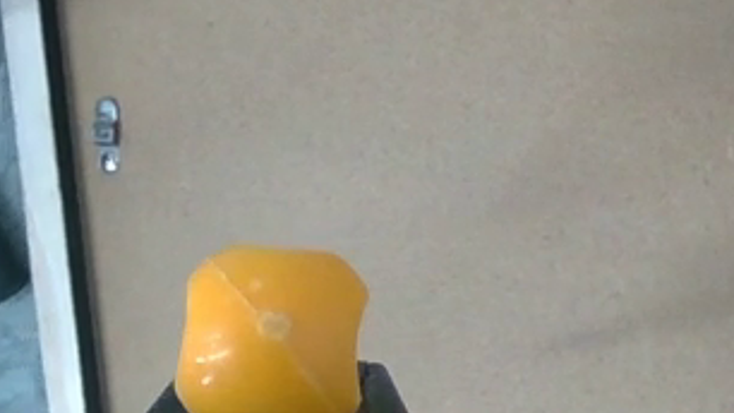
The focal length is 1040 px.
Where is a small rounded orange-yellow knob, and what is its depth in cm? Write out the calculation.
Location: (265, 385)
Endpoints: (182, 351), (357, 360)
Size in pixels = √((357 - 182)² + (360 - 351)²) = 175 px
True size ≈ 2.0 cm
Distance = focal length · true size / size in pixels = 1040 · 2.0 / 175 = 11.9 cm
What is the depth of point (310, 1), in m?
0.282
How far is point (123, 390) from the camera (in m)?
0.329
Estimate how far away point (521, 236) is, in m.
0.263
